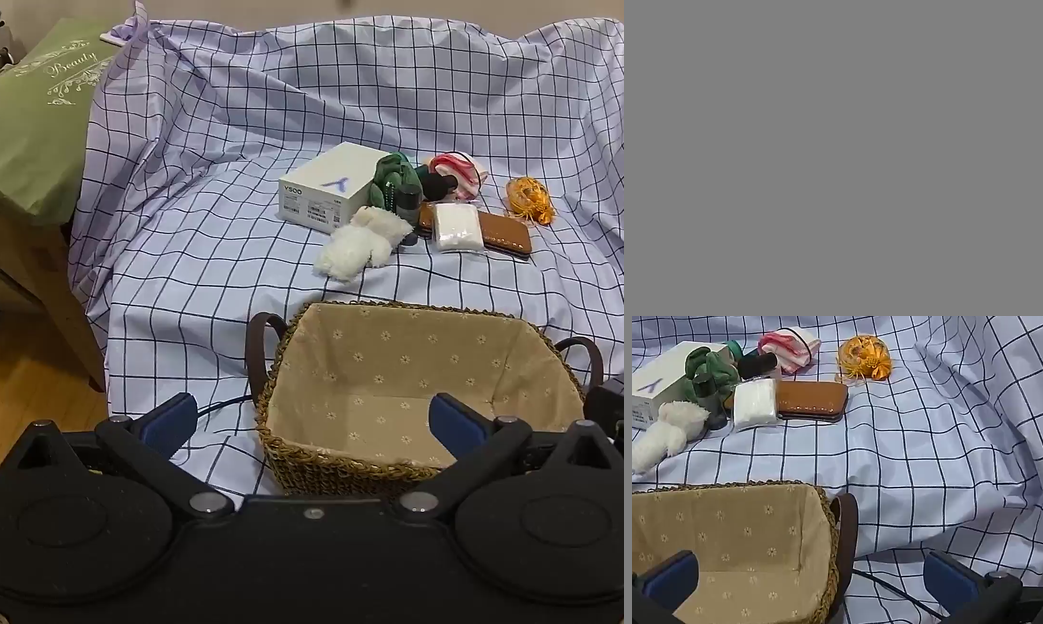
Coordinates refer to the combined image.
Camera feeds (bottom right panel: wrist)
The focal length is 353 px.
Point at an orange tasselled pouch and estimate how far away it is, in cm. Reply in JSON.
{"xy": [864, 356], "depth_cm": 49.4}
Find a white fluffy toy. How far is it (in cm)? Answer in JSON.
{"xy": [667, 433], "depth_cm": 37.9}
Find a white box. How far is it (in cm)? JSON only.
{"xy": [660, 387], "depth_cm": 41.4}
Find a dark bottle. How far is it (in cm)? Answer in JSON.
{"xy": [709, 399], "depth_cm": 40.2}
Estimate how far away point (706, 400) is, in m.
0.40
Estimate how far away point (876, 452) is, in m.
0.37
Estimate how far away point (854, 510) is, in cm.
25.2
